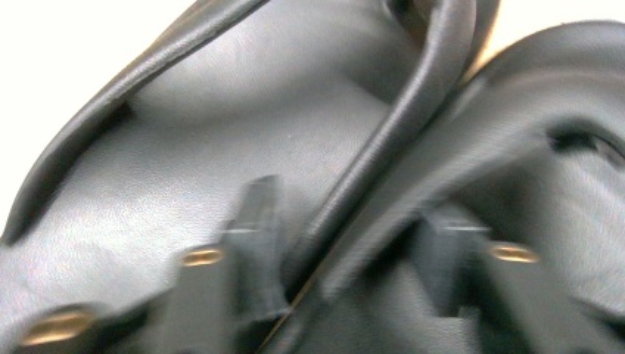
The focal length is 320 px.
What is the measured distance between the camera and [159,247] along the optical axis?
113mm

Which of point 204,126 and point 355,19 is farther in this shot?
point 355,19

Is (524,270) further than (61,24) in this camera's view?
No

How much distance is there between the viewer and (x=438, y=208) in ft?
0.272

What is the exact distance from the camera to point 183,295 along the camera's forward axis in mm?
62

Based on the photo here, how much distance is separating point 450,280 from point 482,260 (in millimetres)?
12

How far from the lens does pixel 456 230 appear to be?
0.247 ft

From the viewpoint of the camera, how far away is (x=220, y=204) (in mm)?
123

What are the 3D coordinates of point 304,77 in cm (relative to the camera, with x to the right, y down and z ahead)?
(-0.4, -4.6, 14.8)

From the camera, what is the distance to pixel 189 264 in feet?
0.229

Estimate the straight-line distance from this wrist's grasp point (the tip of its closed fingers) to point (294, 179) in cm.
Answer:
2.2

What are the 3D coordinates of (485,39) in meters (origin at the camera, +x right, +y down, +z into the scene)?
(0.080, -0.064, 0.147)

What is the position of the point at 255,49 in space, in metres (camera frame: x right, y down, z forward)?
(-0.026, -0.060, 0.151)

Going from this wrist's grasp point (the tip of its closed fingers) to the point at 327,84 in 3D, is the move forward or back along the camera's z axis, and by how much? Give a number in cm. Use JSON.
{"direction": "forward", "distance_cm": 3.5}

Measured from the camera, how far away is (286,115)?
0.141 m

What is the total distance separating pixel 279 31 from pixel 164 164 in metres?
0.082

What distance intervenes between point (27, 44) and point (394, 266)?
22.7cm

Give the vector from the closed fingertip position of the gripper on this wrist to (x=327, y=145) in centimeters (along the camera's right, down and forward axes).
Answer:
(-0.2, -2.0, 2.1)

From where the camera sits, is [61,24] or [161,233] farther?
[61,24]

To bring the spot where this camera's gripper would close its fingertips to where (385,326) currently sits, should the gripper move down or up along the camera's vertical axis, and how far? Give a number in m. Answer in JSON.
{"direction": "down", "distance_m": 0.037}

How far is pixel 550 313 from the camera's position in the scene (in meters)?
0.057

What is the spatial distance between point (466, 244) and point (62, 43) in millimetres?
223

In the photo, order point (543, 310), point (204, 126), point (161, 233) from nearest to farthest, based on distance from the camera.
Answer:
1. point (543, 310)
2. point (161, 233)
3. point (204, 126)

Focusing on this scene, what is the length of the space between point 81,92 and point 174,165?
0.087 meters

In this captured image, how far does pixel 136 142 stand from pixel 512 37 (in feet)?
0.569

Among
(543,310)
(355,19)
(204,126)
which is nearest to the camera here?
(543,310)

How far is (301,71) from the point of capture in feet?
0.489
